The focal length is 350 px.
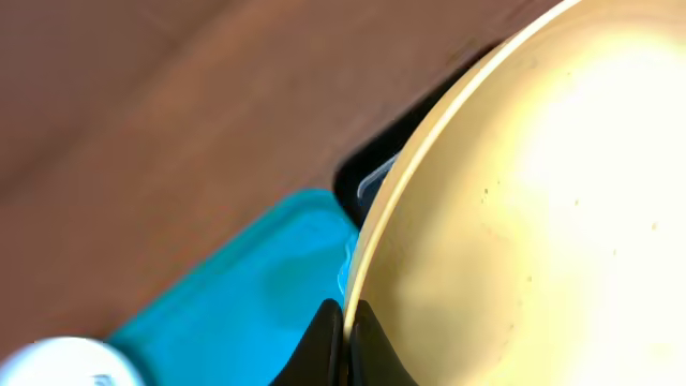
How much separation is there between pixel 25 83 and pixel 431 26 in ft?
1.434

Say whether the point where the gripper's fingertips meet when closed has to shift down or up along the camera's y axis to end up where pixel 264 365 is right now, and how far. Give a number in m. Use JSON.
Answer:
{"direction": "down", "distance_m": 0.112}

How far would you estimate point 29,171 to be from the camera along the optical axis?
463 millimetres

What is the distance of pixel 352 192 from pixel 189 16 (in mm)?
314

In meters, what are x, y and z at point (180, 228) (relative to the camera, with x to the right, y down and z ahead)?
(-0.171, 0.037, 0.363)

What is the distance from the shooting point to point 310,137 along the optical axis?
0.344 metres

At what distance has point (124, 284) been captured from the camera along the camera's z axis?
14.43 inches

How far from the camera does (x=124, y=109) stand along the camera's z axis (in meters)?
0.437

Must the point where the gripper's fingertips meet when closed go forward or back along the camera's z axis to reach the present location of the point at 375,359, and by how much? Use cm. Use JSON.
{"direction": "back", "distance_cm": 3.2}

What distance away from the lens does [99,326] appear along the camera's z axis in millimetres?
362

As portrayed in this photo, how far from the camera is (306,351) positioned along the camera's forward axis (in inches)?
2.60

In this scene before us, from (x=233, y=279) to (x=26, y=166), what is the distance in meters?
0.368

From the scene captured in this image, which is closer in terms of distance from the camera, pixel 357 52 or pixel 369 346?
pixel 369 346

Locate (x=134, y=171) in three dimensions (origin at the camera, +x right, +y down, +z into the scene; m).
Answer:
(-0.245, -0.027, 0.404)

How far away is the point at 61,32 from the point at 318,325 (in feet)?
1.465

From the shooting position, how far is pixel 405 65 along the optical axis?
33.2 centimetres

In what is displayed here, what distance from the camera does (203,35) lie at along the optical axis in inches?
16.85

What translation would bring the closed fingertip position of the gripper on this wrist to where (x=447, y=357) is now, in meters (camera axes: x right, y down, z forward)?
(0.034, 0.018, 0.015)

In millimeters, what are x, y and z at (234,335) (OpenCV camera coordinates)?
(-99, 127, 311)

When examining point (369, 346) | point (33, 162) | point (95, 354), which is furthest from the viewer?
point (33, 162)

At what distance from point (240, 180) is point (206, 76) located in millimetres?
146

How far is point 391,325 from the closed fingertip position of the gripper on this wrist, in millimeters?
16

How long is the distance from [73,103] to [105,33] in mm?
105

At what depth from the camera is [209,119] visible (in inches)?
15.33

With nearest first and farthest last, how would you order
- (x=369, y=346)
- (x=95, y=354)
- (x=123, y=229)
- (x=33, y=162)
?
(x=369, y=346)
(x=95, y=354)
(x=123, y=229)
(x=33, y=162)

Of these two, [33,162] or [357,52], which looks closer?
[357,52]

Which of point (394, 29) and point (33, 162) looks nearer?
point (394, 29)
